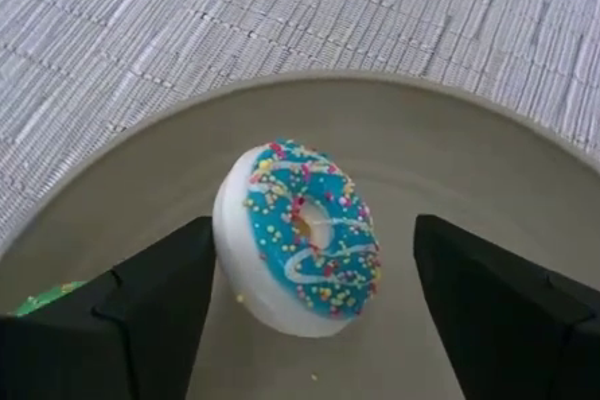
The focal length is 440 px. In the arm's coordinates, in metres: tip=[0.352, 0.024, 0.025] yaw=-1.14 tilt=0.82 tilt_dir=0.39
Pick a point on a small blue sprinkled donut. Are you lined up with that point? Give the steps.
Small blue sprinkled donut: at (303, 239)
Going straight down, the gripper lands at: (319, 238)
Offset right in the picture ≈ -0.006 m
Offset up in the picture ≈ -0.003 m
Picture right, in the arm's axes = (cos(yaw), sin(yaw)) = (cos(-1.14), sin(-1.14)) = (0.418, -0.909)
Picture up, in the arm's axes = (-sin(yaw), cos(yaw)) = (0.909, 0.418)
Move = offset right * picture right + offset up * picture up = -0.006 * (0.418, -0.909) + (-0.003) * (0.909, 0.418) = (-0.005, 0.004) m
New position = tip + move = (0.352, 0.024) + (-0.005, 0.004) = (0.347, 0.028) m
Distance to move = sqrt((-0.005)^2 + 0.004^2) = 0.006 m
Lined up (within 0.02 m)? 0.006 < 0.02, so yes
